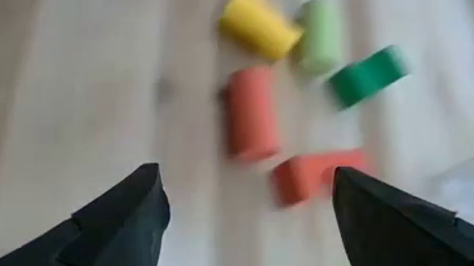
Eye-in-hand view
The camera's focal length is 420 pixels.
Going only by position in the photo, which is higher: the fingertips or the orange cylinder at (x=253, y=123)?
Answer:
The orange cylinder at (x=253, y=123).
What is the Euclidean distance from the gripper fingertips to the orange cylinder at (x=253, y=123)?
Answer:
About 182 mm.
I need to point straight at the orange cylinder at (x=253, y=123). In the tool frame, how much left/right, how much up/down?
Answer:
Right 16 mm / down 53 mm.
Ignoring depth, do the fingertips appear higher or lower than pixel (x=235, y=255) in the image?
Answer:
Higher.
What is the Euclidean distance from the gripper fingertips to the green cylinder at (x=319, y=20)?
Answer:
About 271 mm.
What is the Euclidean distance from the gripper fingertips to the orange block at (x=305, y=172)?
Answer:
About 181 mm.
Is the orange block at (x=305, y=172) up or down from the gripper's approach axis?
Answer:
Down.
